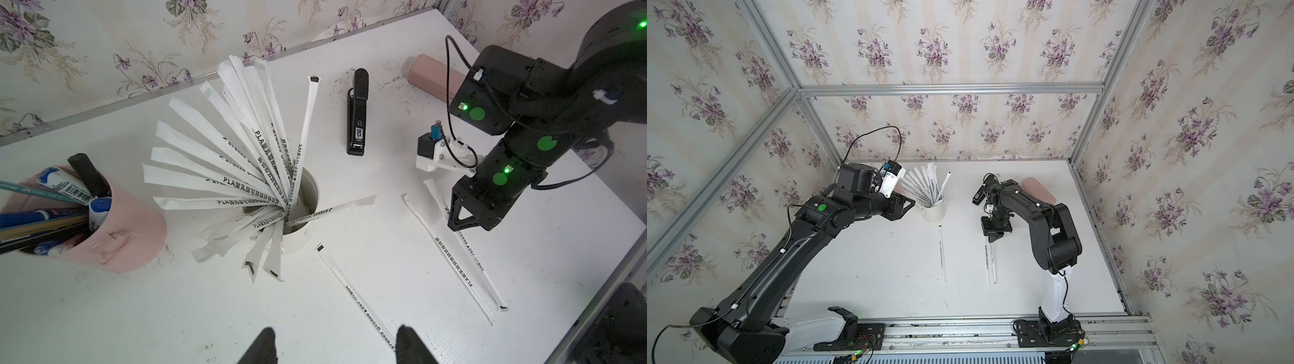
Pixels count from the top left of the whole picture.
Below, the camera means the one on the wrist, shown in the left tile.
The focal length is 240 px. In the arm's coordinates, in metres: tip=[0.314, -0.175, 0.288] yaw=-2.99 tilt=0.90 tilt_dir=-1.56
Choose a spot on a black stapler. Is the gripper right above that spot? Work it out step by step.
Black stapler: pixel (358, 112)
Where the gripper would land: (309, 324)
Offset right in the picture ≈ 0.071 m
Offset up in the picture ≈ 0.329 m
Picture right, in the arm's axes = (cos(yaw), sin(yaw)) = (cos(-2.99), sin(-2.99)) = (-0.989, -0.151)
Picture up, in the arm's axes = (-sin(yaw), cos(yaw)) = (0.151, -0.989)
Move = offset right × picture right + offset up × picture up = 0.071 × (-0.989, -0.151) + 0.329 × (0.151, -0.989) = (-0.021, -0.336) m
Target = tip + move = (0.314, -0.175) + (-0.021, -0.336) = (0.293, -0.511) m
Length of the move = √((-0.021)² + (-0.336)²) = 0.337 m
Lined up (within 0.02 m)? 0.337 ≥ 0.02, so no
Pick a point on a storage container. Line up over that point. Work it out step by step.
Storage container: pixel (314, 199)
Where the gripper would land: (309, 324)
Offset right in the picture ≈ -0.005 m (as if seen from straight overhead; perspective puts the point's pixel right of the landing spot)
Offset up in the picture ≈ 0.140 m
Picture right, in the arm's axes = (cos(yaw), sin(yaw)) = (cos(-2.99), sin(-2.99)) = (-0.989, -0.151)
Picture up, in the arm's axes = (-sin(yaw), cos(yaw)) = (0.151, -0.989)
Move = offset right × picture right + offset up × picture up = -0.005 × (-0.989, -0.151) + 0.140 × (0.151, -0.989) = (0.026, -0.138) m
Target = tip + move = (0.314, -0.175) + (0.026, -0.138) = (0.340, -0.313) m
Length of the move = √(0.026² + (-0.138)²) = 0.140 m
Lined up to begin with (within 0.02 m)? 0.140 ≥ 0.02, so no
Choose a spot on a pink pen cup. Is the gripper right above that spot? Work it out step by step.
Pink pen cup: pixel (123, 228)
Where the gripper would land: (309, 324)
Offset right in the picture ≈ -0.213 m
Offset up in the picture ≈ 0.095 m
Picture right, in the arm's axes = (cos(yaw), sin(yaw)) = (cos(-2.99), sin(-2.99)) = (-0.989, -0.151)
Picture up, in the arm's axes = (-sin(yaw), cos(yaw)) = (0.151, -0.989)
Move = offset right × picture right + offset up × picture up = -0.213 × (-0.989, -0.151) + 0.095 × (0.151, -0.989) = (0.225, -0.062) m
Target = tip + move = (0.314, -0.175) + (0.225, -0.062) = (0.539, -0.237) m
Length of the move = √(0.225² + (-0.062)²) = 0.233 m
Lined up (within 0.02 m)? 0.233 ≥ 0.02, so no
